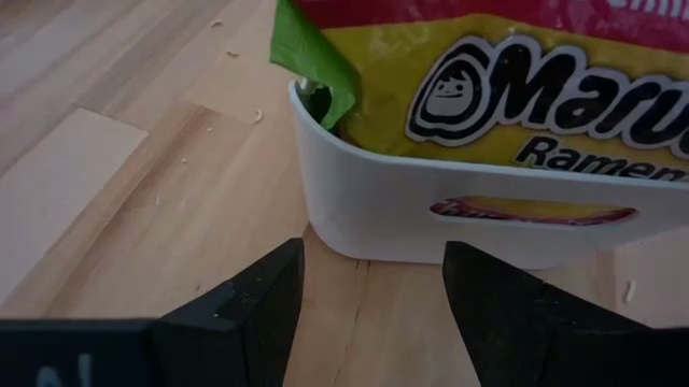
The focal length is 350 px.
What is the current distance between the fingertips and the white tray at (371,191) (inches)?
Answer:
1.1 inches
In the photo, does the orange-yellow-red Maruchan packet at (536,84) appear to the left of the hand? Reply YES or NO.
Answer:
NO
